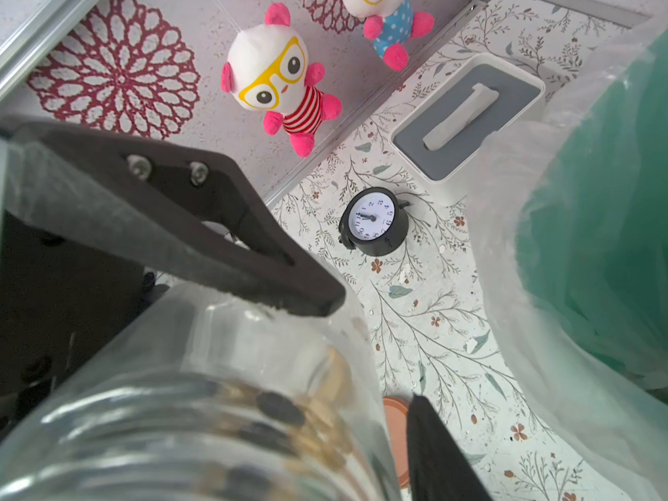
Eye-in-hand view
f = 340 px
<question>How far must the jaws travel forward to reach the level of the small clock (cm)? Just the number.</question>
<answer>36</answer>
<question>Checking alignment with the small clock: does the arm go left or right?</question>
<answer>right</answer>
